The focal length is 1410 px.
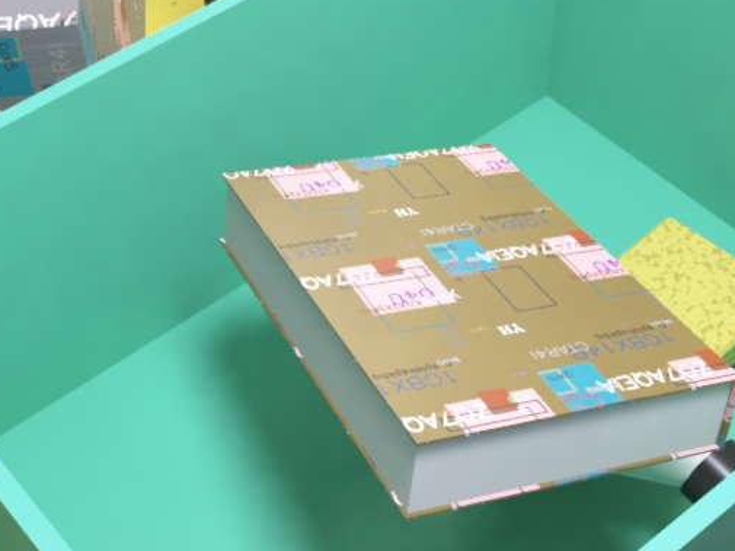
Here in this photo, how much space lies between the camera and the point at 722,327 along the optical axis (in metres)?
0.643

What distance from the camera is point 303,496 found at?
62.3cm

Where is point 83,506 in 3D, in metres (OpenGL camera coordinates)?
(-0.126, -0.103, -0.623)

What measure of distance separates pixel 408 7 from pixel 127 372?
218mm

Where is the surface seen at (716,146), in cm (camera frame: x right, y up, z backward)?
(17.2, 6.4, -69.8)

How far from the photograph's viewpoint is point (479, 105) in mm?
751

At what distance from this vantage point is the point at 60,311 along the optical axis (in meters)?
0.626

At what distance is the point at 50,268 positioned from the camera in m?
0.605

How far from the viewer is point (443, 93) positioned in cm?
72.3

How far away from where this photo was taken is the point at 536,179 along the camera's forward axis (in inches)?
29.43

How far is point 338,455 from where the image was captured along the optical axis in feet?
2.089

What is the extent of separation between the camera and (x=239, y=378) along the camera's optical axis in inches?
26.26

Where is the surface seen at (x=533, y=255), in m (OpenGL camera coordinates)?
(0.062, 0.008, -0.524)
